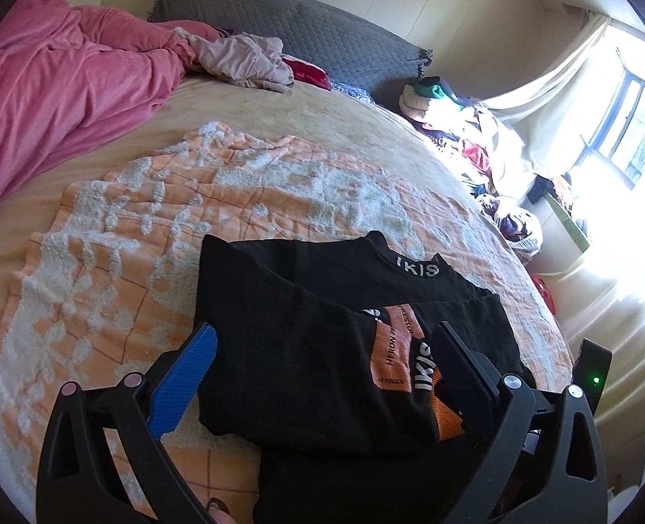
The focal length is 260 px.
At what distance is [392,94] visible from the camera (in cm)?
168.9

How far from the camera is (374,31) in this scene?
1.380 m

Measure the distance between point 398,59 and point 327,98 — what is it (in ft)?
3.261

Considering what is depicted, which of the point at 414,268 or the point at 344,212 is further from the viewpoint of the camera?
the point at 344,212

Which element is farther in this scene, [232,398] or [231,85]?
[231,85]

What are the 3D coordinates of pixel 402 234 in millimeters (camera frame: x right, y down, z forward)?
(138, -47, 437)

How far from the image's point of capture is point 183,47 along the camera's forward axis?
562mm

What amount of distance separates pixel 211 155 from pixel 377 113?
4.174ft

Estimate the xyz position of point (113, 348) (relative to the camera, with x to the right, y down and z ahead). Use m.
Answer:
(-0.167, 0.071, 0.153)

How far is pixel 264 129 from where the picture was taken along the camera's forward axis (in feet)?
1.812

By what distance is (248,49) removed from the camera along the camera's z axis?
719mm

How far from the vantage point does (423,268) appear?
1.188ft

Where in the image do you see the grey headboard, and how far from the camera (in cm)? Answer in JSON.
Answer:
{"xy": [314, 28], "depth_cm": 130.6}

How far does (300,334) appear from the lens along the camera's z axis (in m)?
0.207

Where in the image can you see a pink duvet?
[53,97]

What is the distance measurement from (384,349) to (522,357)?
32.5cm

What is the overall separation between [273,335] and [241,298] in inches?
1.51

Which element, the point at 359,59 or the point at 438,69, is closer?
the point at 359,59

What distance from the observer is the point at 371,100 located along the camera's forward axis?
1579 millimetres
